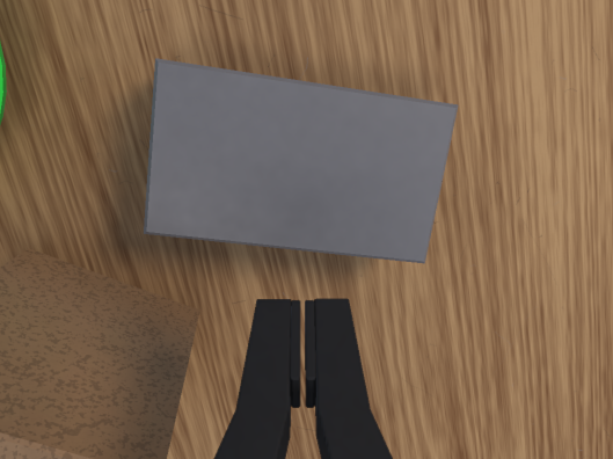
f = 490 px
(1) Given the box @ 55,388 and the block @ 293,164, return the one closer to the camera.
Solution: box
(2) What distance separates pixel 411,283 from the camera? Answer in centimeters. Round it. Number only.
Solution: 20
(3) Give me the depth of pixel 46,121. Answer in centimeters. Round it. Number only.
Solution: 17
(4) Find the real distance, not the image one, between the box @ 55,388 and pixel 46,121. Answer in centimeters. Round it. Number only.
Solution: 10
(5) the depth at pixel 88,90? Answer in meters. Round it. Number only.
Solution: 0.17
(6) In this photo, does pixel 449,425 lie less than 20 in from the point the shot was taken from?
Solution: yes
